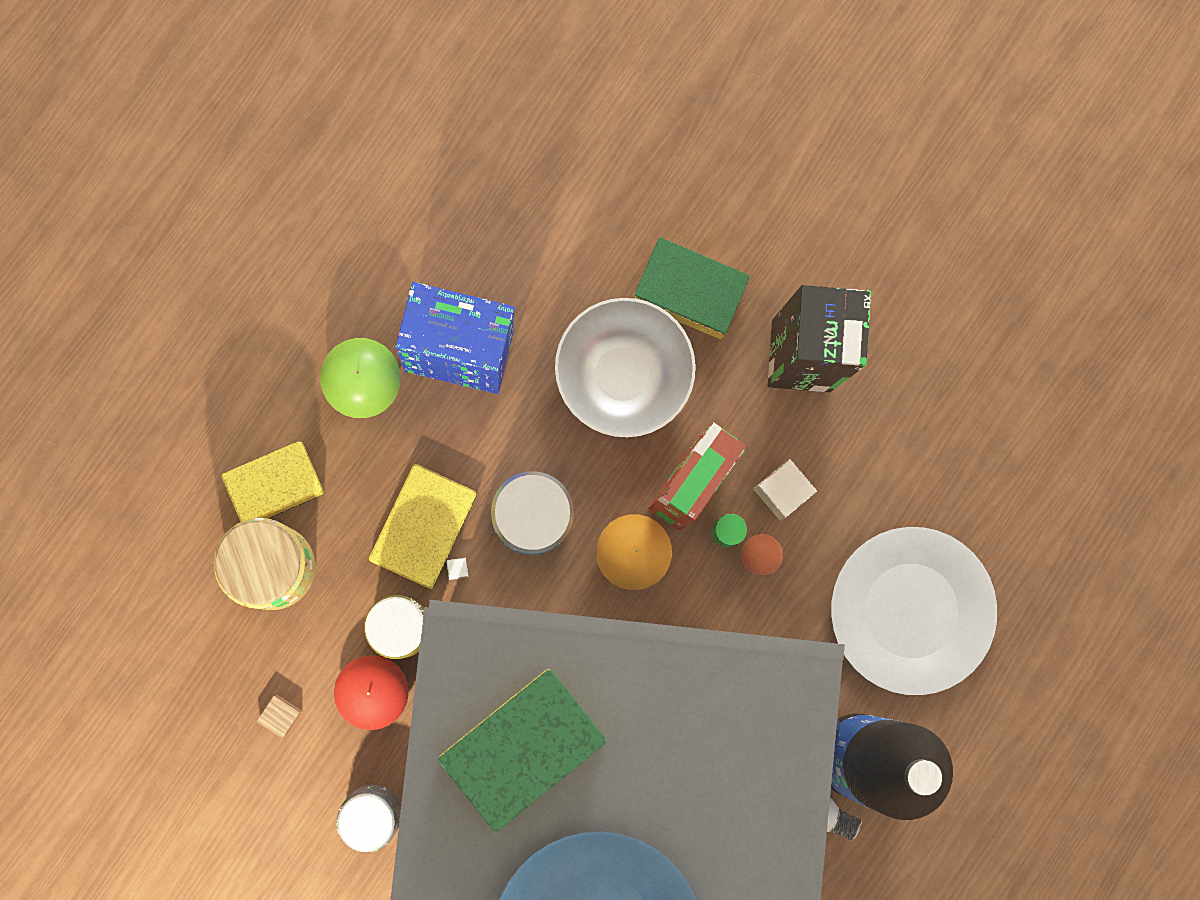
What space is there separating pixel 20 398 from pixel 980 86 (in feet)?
3.518

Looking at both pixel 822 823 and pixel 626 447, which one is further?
pixel 626 447

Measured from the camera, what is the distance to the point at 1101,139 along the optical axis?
2.029 meters

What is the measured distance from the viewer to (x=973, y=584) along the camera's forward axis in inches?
77.16

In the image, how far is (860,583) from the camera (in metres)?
1.957

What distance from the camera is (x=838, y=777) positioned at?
182.6 centimetres

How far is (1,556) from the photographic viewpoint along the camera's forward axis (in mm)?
1922

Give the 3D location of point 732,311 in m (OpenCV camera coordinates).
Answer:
(0.138, -0.144, 1.948)

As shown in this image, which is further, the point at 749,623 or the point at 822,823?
the point at 749,623

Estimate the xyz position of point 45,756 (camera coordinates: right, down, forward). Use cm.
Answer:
(-56.4, 31.2, 190.4)

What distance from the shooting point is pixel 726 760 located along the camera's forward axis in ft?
4.658

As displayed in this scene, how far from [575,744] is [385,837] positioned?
498mm

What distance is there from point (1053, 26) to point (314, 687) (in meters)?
1.064

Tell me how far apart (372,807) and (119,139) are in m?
0.748

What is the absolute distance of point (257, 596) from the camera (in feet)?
5.912

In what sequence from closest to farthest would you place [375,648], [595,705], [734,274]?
[595,705] < [375,648] < [734,274]

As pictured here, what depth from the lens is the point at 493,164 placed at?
6.532 feet
